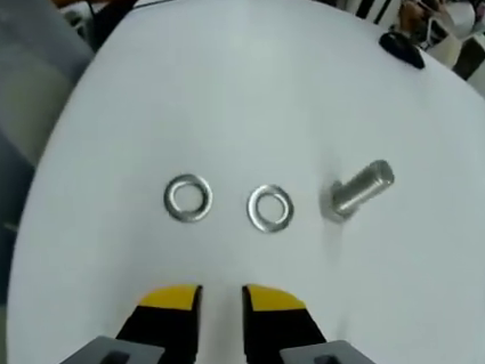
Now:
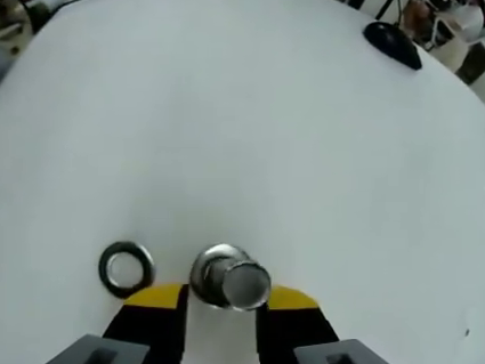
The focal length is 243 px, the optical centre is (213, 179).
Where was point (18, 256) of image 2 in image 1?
[156, 213]
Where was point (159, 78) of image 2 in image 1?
[258, 72]
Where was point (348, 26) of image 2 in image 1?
[369, 38]
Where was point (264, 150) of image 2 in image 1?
[341, 124]
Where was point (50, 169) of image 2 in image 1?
[184, 135]
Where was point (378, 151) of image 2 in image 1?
[405, 127]
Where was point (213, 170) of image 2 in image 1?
[315, 136]
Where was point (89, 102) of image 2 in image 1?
[206, 86]
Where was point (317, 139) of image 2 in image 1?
[369, 119]
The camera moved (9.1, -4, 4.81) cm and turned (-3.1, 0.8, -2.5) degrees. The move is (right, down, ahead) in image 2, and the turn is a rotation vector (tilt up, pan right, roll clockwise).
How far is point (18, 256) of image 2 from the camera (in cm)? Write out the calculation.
In image 1: (156, 213)
Lens distortion: too large to triangulate
Depth ~ 12.1 cm
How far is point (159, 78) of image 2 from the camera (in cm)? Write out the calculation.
In image 1: (258, 72)
Lens distortion: too large to triangulate
Depth ~ 17.6 cm
